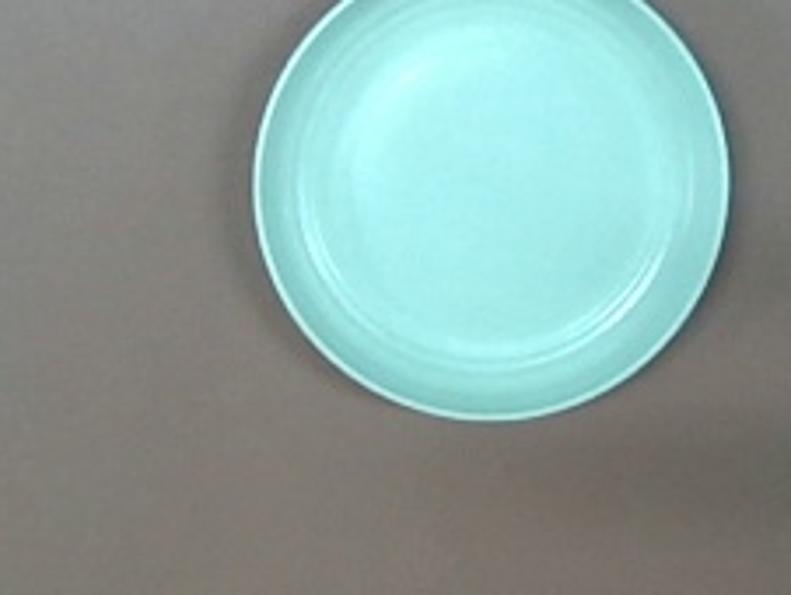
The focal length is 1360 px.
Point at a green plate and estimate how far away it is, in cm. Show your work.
Position in the image: (491, 180)
Endpoints: (253, 185), (729, 185)
Size in pixels = 729 - 253 = 476 px
Real size: about 20.0 cm
Depth = focal length * real size / size in pixels = 1360 * 20.0 / 476 = 57.1 cm
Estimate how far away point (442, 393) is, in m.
0.595
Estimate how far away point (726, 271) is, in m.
0.601
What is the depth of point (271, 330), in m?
0.610
